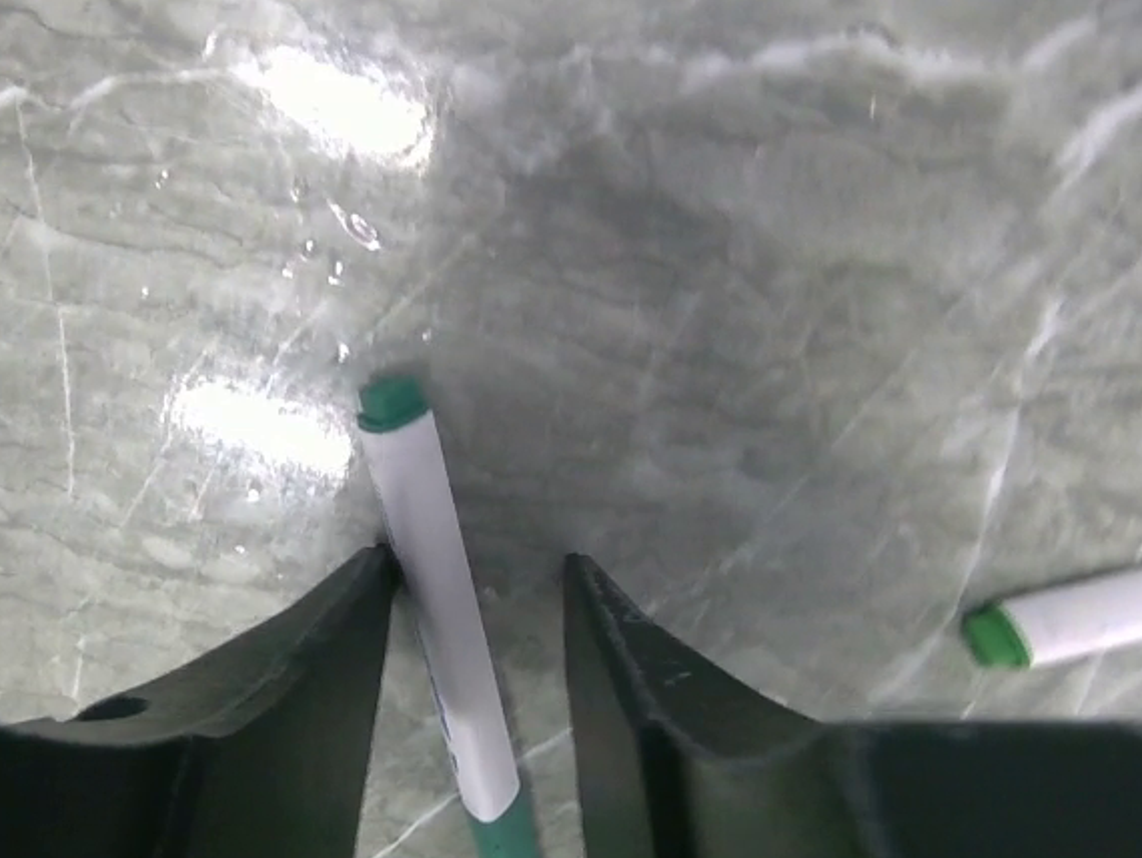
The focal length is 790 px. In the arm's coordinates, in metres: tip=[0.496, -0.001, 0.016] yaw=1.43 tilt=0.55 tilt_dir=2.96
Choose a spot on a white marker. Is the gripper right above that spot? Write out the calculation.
White marker: at (397, 421)
Where the gripper would land: (477, 568)
Error right in the image ≈ -0.013 m
Error up in the image ≈ 0.030 m
Image right, in the arm's axes = (cos(yaw), sin(yaw)) = (cos(1.43), sin(1.43)) = (0.140, 0.990)
Image up, in the arm's axes = (-sin(yaw), cos(yaw)) = (-0.990, 0.140)
Move = error right × image right + error up × image up = -0.013 × (0.140, 0.990) + 0.030 × (-0.990, 0.140) = (-0.032, -0.009) m
Target = tip + move = (0.496, -0.001) + (-0.032, -0.009) = (0.464, -0.010) m
Length of the move = √((-0.032)² + (-0.009)²) = 0.033 m
Lined up (within 0.02 m)? 0.033 ≥ 0.02, so no
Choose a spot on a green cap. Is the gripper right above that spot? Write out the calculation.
Green cap: at (988, 630)
Where the gripper would land: (477, 568)
Error right in the image ≈ 0.101 m
Error up in the image ≈ -0.012 m
Image right, in the arm's axes = (cos(yaw), sin(yaw)) = (cos(1.43), sin(1.43)) = (0.140, 0.990)
Image up, in the arm's axes = (-sin(yaw), cos(yaw)) = (-0.990, 0.140)
Move = error right × image right + error up × image up = 0.101 × (0.140, 0.990) + (-0.012) × (-0.990, 0.140) = (0.026, 0.098) m
Target = tip + move = (0.496, -0.001) + (0.026, 0.098) = (0.522, 0.097) m
Length of the move = √(0.026² + 0.098²) = 0.101 m
Lined up (within 0.02 m)? 0.101 ≥ 0.02, so no
